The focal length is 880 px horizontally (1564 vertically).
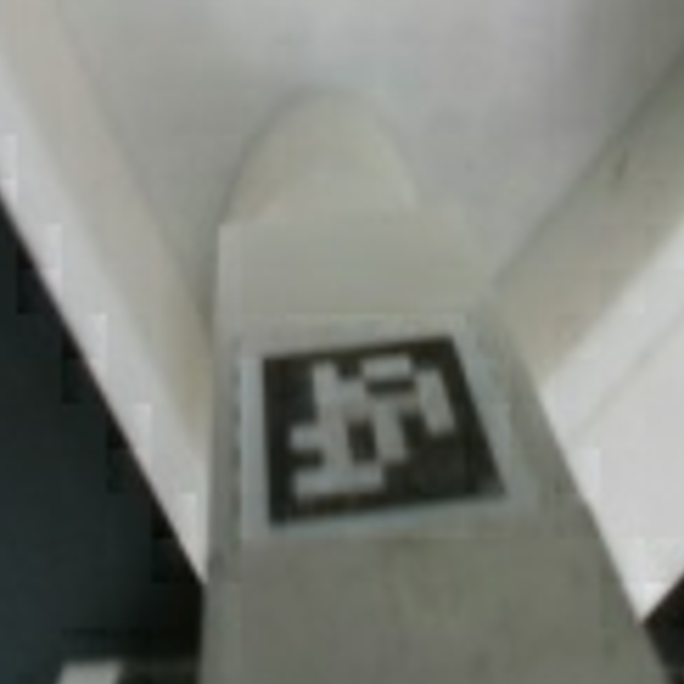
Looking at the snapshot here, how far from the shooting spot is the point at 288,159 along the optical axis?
5.16 inches

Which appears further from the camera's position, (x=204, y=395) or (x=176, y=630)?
(x=176, y=630)

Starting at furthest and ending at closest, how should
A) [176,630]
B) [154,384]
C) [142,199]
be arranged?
[176,630]
[142,199]
[154,384]

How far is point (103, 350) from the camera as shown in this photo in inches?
4.66

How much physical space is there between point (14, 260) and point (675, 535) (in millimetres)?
106

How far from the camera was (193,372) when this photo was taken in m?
0.133

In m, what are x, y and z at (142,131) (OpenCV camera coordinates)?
(-0.032, -0.019, 0.140)

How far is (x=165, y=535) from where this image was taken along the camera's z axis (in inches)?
6.18

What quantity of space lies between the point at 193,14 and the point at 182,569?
5.6cm

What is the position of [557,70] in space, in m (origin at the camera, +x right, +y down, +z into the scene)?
(0.035, -0.025, 0.143)

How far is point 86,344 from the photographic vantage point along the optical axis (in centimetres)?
11.8

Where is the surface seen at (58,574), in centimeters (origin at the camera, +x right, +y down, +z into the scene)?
(-5.0, 2.3, 15.7)

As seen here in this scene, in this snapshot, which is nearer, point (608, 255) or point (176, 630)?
point (608, 255)

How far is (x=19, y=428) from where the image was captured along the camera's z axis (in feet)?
0.494

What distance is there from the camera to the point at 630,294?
124 mm

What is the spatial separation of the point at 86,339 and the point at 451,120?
6.1 cm

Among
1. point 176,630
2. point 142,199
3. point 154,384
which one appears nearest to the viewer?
point 154,384

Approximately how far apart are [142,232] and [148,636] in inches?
1.84

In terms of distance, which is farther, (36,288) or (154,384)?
(36,288)

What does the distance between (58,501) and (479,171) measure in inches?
3.10

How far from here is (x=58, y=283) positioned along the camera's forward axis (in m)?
0.116

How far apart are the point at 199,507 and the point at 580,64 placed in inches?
2.85

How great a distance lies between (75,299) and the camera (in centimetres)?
11.7
